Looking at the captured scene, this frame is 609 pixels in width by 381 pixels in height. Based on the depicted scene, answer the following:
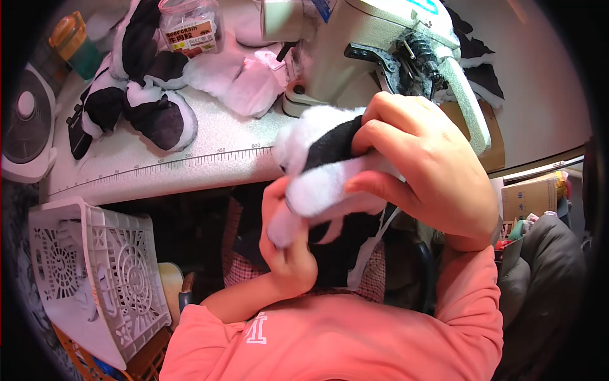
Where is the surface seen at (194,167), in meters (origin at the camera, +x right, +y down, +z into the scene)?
(-0.152, -0.027, 0.247)

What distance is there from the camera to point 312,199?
0.133 metres

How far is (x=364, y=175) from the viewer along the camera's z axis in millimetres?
132

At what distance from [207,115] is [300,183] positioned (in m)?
0.218

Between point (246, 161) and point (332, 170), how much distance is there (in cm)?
15.9

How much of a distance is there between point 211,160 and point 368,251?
0.305 metres

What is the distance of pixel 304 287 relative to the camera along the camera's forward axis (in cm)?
18.1

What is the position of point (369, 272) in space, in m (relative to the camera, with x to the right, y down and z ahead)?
(0.156, 0.196, 0.393)

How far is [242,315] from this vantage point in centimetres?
22.6

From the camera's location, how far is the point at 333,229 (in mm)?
182

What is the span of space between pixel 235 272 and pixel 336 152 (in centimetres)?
37.5

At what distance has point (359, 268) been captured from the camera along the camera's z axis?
31.9 cm

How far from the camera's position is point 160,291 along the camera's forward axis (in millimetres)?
372

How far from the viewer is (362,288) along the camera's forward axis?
0.353 metres

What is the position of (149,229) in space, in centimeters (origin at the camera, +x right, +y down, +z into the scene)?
(-41.6, 11.7, 40.7)

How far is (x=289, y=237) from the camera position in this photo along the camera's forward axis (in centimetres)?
15.7

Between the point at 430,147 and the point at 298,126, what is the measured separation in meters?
0.088
